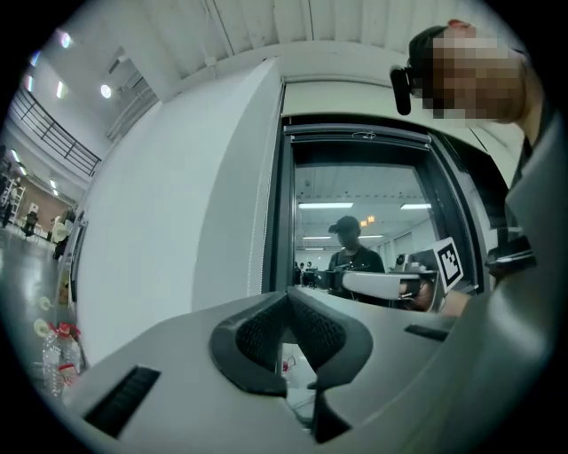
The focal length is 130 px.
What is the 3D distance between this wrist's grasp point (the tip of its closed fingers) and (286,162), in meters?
0.514

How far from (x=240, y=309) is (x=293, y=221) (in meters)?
0.390

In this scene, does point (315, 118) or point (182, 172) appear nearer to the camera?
point (182, 172)

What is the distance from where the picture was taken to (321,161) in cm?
61.5

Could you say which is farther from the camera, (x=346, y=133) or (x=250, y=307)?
(x=346, y=133)

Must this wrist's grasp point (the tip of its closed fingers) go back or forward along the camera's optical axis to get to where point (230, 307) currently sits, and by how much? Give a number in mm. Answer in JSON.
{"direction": "back", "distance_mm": 38}

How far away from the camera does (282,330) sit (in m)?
0.094

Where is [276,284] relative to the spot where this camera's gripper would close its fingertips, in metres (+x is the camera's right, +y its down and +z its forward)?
(-0.032, 0.120, 0.267)

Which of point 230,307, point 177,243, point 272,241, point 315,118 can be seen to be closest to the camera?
point 230,307

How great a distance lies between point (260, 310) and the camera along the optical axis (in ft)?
0.234

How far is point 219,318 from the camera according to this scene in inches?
2.33

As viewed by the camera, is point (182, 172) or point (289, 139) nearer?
point (182, 172)

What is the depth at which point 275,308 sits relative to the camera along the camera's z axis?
8.6 centimetres

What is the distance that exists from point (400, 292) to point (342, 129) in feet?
2.172

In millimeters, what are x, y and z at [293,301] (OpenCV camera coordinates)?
(7, 58, 94)

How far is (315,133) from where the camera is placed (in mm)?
529

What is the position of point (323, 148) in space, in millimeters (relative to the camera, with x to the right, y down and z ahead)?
(180, -357, 553)

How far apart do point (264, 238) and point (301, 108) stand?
0.687 meters

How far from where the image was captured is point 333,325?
0.059 metres

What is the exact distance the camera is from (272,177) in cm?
46.4

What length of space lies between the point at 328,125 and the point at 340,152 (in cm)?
14.0

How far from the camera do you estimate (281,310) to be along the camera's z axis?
0.306 feet

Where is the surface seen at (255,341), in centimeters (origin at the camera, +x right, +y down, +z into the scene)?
(-1.7, 6.8, 6.3)

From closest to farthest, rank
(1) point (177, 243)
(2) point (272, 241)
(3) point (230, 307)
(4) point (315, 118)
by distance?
(3) point (230, 307) → (1) point (177, 243) → (2) point (272, 241) → (4) point (315, 118)

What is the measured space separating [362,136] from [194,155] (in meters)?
0.663

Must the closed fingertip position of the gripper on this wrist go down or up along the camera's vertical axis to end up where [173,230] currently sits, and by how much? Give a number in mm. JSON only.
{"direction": "up", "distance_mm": 47}

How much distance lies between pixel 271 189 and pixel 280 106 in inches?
22.17
